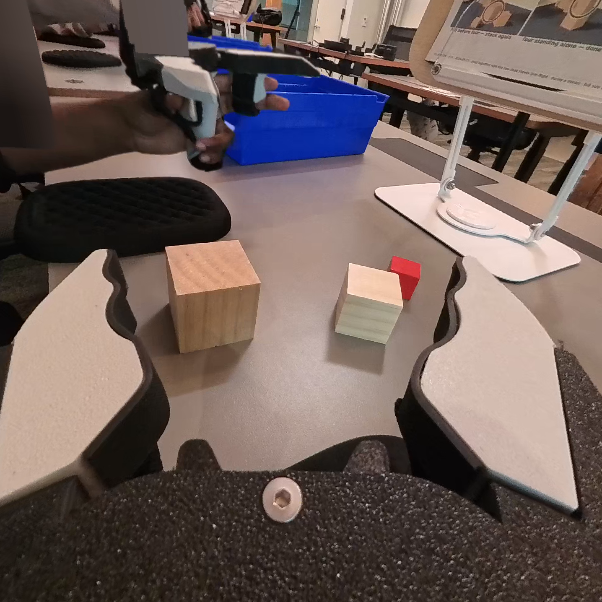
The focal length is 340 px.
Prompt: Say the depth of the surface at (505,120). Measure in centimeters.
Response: Looks like 152.7 centimeters.

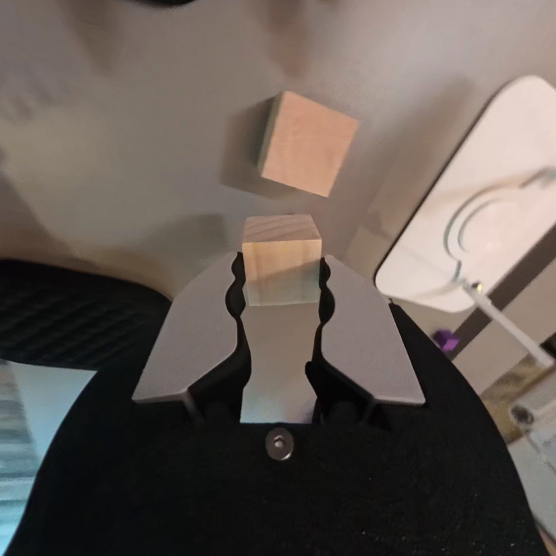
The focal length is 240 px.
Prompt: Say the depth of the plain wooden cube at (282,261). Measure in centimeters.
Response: Looks like 12.1 centimeters.

